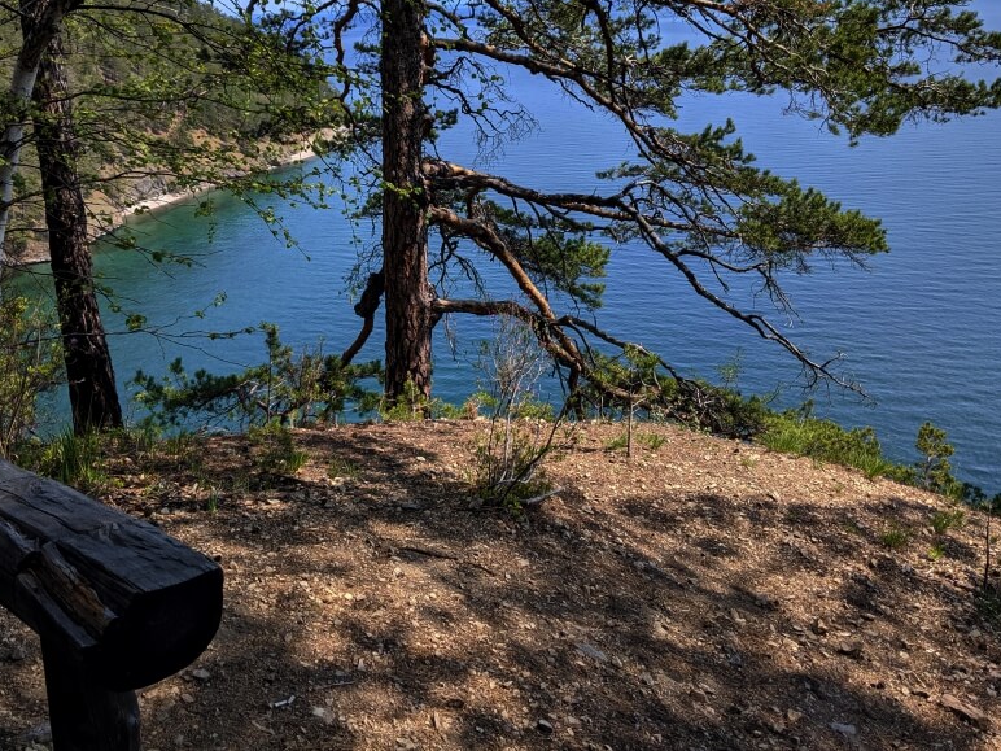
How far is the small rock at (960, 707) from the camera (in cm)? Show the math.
Edges: (938, 696), (988, 724)
Actual size ≈ 24.6 cm
Size in pixels = sqrt((988 - 938)^2 + (724 - 696)^2) = 57 px
Focal length ≈ 870 px
Distance = focal length * actual size / size in pixels = 870 * 24.6 / 57 = 375.5 cm
